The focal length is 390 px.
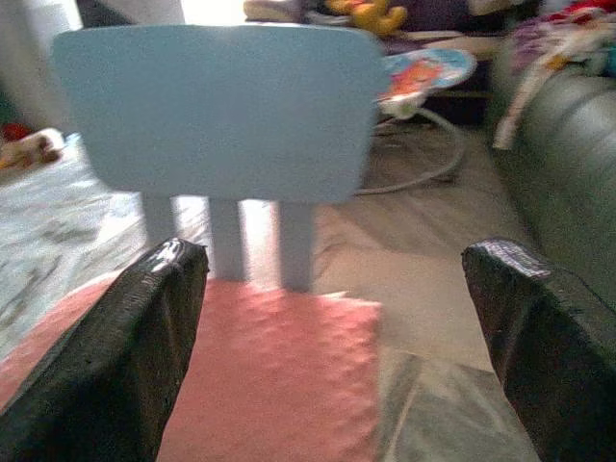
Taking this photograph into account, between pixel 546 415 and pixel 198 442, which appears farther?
pixel 198 442

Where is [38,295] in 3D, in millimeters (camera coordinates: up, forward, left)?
(-166, 986, 690)

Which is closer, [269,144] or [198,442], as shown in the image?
[198,442]

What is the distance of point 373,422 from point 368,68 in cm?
32.7

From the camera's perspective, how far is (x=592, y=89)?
82.9 centimetres

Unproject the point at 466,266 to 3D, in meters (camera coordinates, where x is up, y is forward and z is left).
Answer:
(-0.010, 0.102, -0.041)

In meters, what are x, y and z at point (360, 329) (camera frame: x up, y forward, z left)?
(-0.110, 0.429, -0.055)

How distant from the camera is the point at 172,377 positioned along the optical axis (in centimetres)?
8.0

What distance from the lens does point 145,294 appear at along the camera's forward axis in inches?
2.75

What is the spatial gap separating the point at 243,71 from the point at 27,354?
0.376 m

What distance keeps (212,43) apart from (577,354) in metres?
0.411

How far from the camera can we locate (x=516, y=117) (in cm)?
101.6

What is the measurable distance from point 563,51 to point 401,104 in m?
0.399

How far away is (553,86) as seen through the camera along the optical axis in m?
0.918

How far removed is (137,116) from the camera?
0.437 m

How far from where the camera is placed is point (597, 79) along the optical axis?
84.8cm

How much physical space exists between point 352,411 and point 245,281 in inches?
9.09

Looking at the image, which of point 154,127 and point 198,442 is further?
point 154,127

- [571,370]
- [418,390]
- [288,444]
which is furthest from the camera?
[418,390]

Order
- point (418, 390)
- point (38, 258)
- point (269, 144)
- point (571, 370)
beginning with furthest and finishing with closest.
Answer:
point (38, 258), point (418, 390), point (269, 144), point (571, 370)

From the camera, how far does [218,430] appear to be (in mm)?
342

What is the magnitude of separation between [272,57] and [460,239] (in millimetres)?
871

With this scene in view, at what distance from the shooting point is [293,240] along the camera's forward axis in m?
0.483
